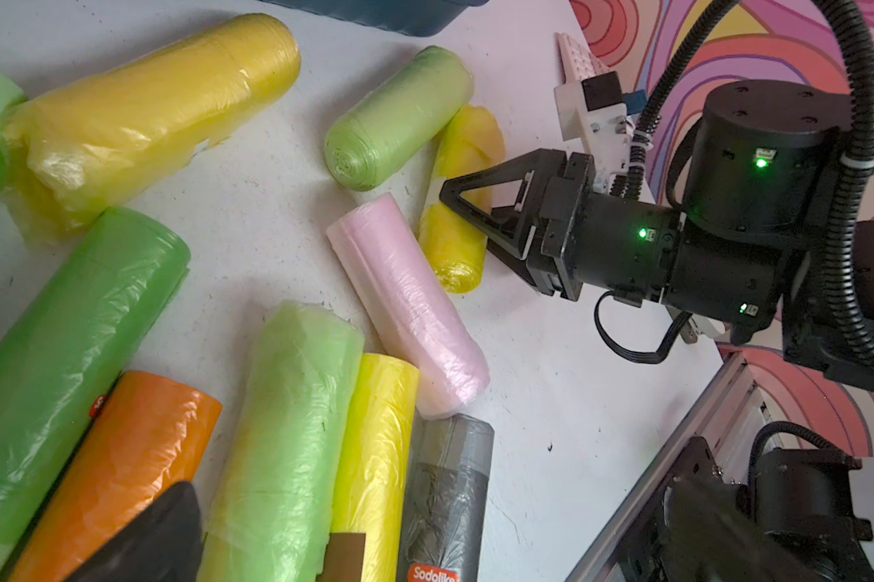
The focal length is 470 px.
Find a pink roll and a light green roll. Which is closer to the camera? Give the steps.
Pink roll: at (419, 326), depth ≈ 28.4 cm
Light green roll: at (395, 120), depth ≈ 32.1 cm
Depths: 28.4 < 32.1
Answer: pink roll
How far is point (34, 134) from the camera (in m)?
0.188
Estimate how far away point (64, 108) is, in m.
0.195
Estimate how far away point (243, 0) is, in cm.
32.7
